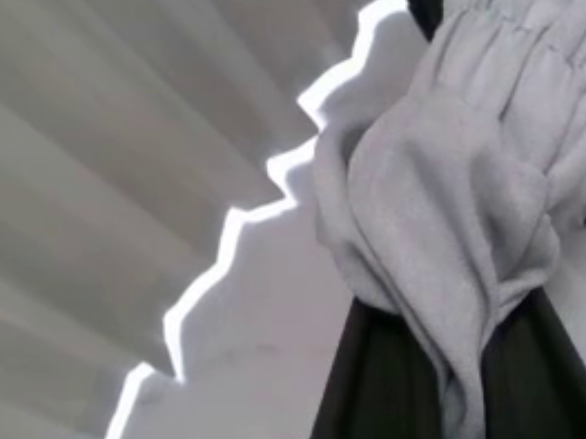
By my estimate, the spot at (125, 137) is 4.4 feet from the camera.
The camera is separated from the spot at (201, 199) by 5.0 feet.
In camera coordinates, the spot at (241, 393) has a depth of 4.5 feet.
Of the spot at (110, 428) and the spot at (54, 145), the camera is closer to the spot at (54, 145).
From the viewpoint of this photo, the spot at (83, 235) is 4.4 feet away.
